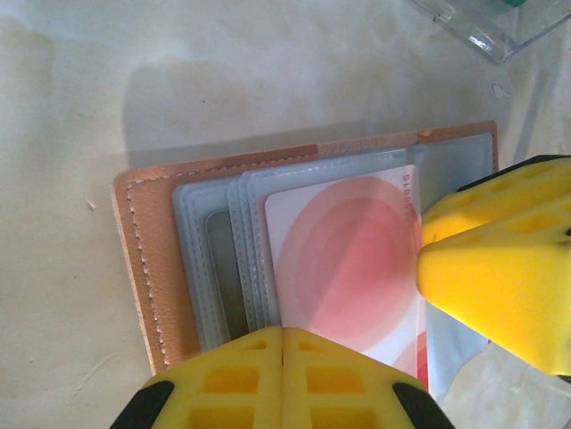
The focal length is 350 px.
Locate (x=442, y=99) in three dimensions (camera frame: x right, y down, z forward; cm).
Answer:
(7.0, -5.0, 14.9)

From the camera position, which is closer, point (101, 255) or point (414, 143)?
point (101, 255)

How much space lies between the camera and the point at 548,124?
0.657 feet

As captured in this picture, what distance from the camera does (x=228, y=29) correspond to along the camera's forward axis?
9.8 cm

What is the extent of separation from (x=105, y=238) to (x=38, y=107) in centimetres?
3.2

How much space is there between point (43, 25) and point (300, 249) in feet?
0.257

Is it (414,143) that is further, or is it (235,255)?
(414,143)

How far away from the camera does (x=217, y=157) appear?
97mm

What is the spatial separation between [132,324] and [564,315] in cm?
10.0

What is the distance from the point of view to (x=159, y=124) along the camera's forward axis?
0.089 meters

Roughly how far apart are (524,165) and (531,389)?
0.149 meters

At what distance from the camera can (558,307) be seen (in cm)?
7.6

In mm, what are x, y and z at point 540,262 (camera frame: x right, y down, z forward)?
(57, 10, 76)

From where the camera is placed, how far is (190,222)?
0.283ft

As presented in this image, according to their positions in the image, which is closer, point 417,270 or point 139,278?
point 139,278

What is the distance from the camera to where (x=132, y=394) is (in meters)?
0.088

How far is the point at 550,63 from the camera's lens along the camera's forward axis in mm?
199
